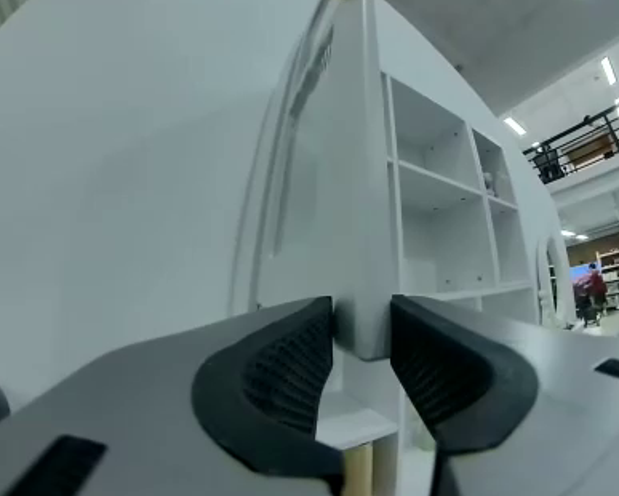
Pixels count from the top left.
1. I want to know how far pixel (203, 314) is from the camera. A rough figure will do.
59 centimeters
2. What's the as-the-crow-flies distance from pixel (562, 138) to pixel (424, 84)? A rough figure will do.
454 centimeters
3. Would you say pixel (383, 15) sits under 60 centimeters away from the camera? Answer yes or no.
No
